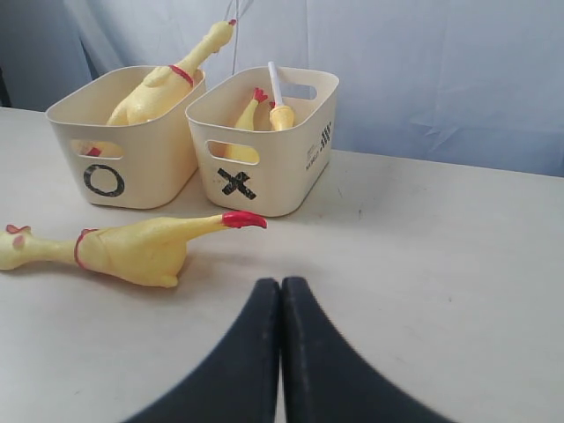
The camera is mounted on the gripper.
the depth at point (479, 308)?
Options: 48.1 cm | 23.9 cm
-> 48.1 cm
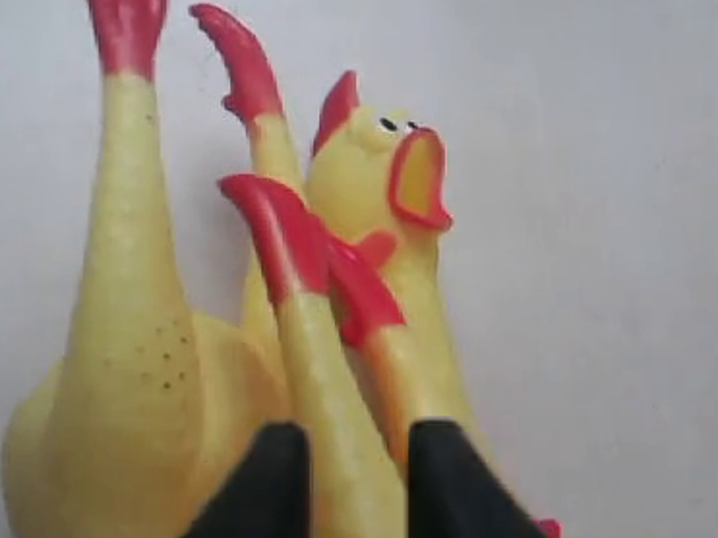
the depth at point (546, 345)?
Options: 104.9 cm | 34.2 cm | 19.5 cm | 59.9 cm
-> 34.2 cm
